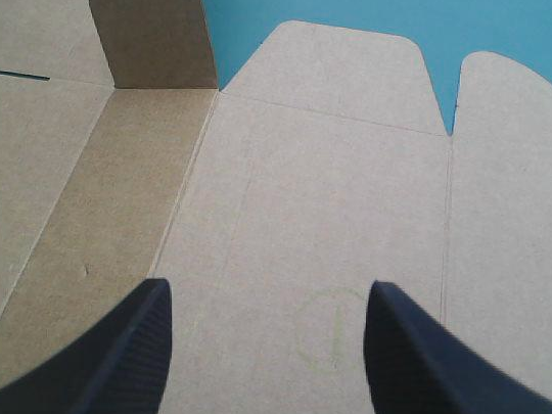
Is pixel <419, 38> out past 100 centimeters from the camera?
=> no
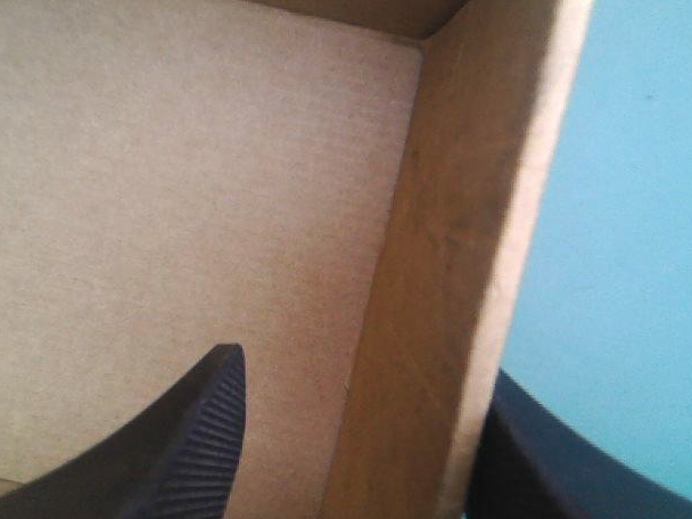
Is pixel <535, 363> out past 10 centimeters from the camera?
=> yes
